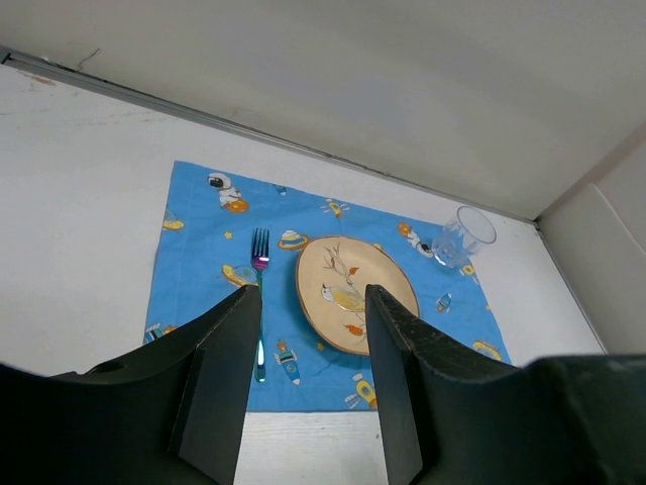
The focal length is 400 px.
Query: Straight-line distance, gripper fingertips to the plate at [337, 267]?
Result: Around 44.0 cm.
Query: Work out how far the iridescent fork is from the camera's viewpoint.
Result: Around 56.6 cm.
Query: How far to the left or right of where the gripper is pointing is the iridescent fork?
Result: Left by 8.6 cm.
